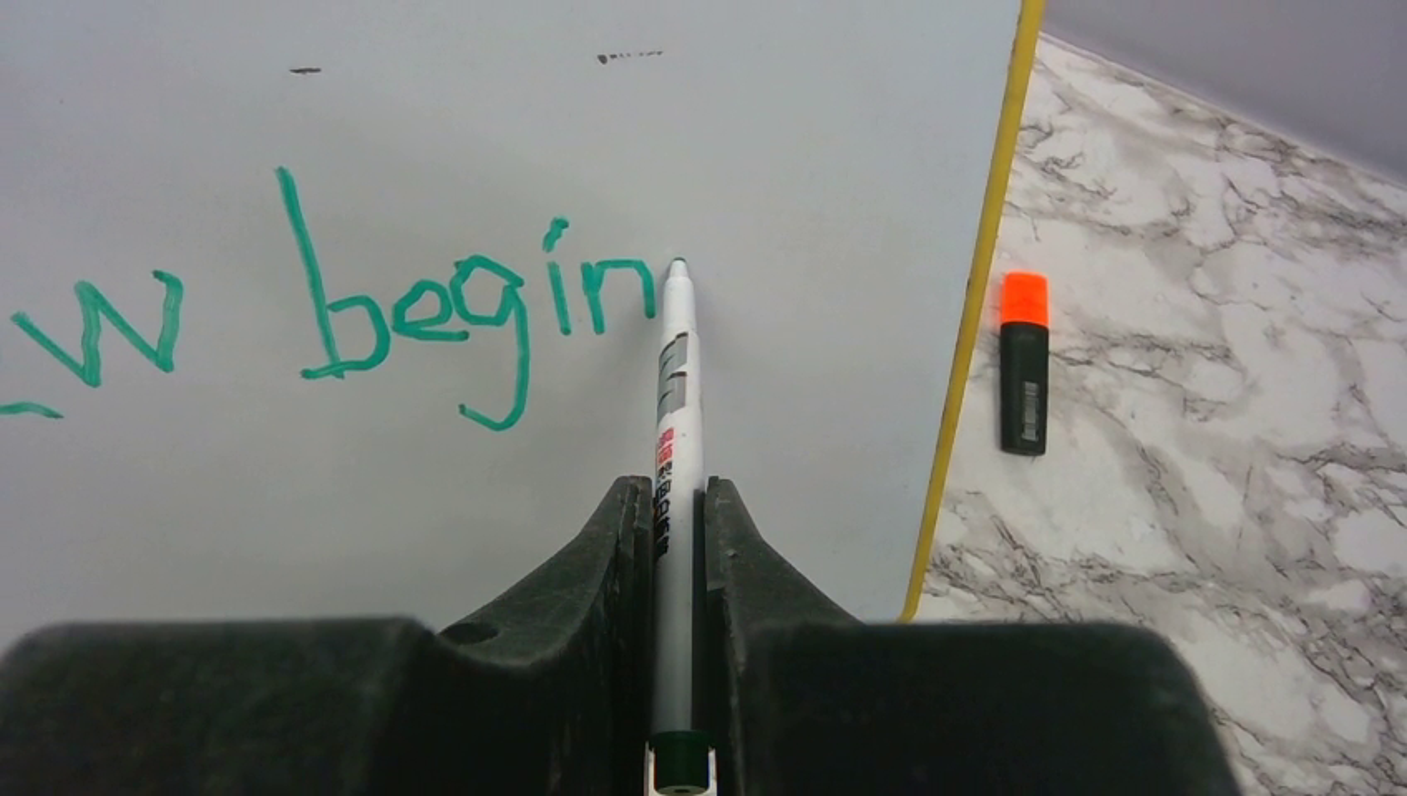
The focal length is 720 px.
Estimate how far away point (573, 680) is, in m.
0.061
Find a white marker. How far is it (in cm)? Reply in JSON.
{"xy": [676, 722], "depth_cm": 10.1}
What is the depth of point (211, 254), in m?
0.167
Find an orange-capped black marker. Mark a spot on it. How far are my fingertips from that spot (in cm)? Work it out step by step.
Where the fingertips would meet: at (685, 495), depth ~ 14.9 cm
Orange-capped black marker: at (1022, 289), depth ~ 41.1 cm
Ahead = object depth - fingertip depth = 41.1 - 14.9 = 26.2 cm
Right of the fingertips ~ 18.4 cm
Down from the fingertips ~ -8.4 cm
Distance = sqrt(ahead**2 + right**2 + down**2) = sqrt(26.2**2 + 18.4**2 + (-8.4)**2) = 33.1 cm
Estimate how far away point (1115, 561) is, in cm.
38.4
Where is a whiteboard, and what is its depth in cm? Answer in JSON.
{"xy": [266, 476], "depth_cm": 20.2}
